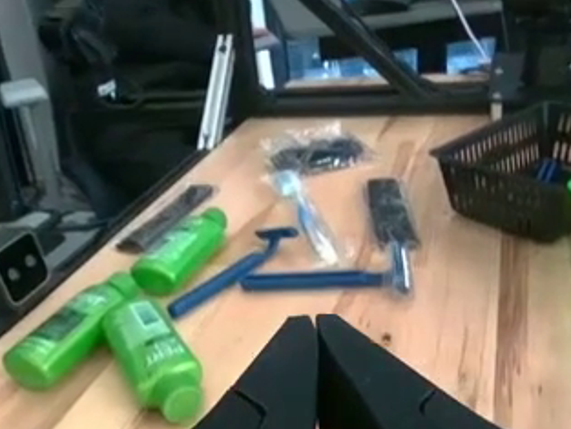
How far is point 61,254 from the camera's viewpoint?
0.455 meters

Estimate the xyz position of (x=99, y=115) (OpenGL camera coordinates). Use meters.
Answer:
(-0.270, 0.143, -0.855)

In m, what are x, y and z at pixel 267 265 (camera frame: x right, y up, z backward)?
(-0.014, -0.037, -0.433)

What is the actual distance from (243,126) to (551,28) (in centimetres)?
35.6

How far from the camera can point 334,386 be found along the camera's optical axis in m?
0.082

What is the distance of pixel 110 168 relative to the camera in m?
1.428

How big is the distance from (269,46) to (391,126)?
211 millimetres

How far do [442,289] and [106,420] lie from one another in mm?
219

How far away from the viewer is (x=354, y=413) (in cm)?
7.5

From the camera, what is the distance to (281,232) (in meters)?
0.453

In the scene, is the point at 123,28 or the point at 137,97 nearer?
the point at 137,97

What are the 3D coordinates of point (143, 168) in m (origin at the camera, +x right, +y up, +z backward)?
(-0.330, 0.105, -1.366)

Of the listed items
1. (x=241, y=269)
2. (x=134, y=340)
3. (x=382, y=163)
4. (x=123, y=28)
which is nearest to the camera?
(x=134, y=340)

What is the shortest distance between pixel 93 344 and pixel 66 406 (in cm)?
4.4

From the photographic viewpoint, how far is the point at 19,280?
40.6cm

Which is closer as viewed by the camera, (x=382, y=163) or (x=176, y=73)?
(x=382, y=163)

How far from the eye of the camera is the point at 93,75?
2.750ft

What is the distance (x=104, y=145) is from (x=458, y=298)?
3.873 ft

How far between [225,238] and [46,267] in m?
0.139

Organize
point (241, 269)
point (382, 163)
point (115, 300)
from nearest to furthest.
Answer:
1. point (115, 300)
2. point (241, 269)
3. point (382, 163)

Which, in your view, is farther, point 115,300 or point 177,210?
point 177,210

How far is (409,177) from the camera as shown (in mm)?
543

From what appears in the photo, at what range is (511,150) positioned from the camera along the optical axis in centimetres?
50.7
